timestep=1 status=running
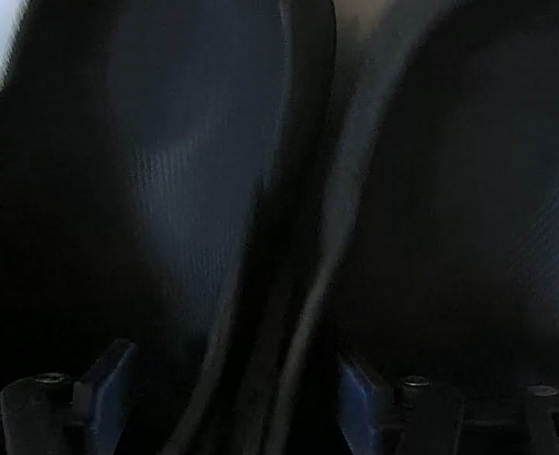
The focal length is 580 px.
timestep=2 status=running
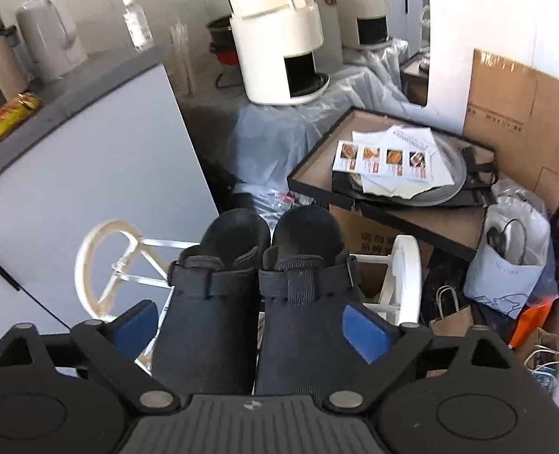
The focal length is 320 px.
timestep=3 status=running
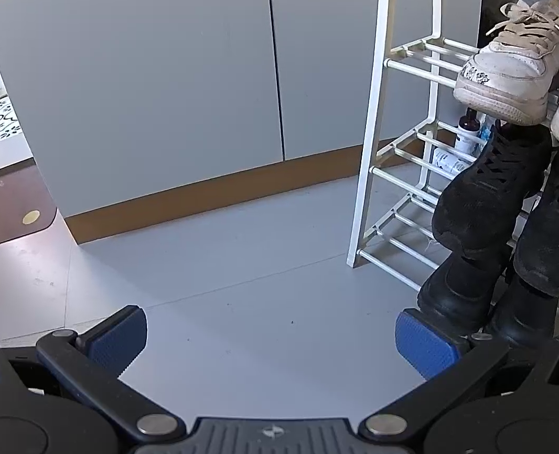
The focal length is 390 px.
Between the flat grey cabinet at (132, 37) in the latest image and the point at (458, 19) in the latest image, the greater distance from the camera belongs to the point at (458, 19) in the latest image.
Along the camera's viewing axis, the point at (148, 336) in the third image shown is 63.1 cm out.
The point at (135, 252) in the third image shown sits 78.3 cm from the camera.
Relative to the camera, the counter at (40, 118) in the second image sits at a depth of 39.9 cm.
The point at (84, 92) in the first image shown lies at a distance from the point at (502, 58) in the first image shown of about 11.0 cm.
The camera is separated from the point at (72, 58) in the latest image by 54.2 cm.
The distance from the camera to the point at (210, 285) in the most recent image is 70.8 cm.
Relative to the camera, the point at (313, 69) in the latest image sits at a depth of 69.5 cm.
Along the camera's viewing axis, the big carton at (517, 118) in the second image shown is 65.7 cm out.
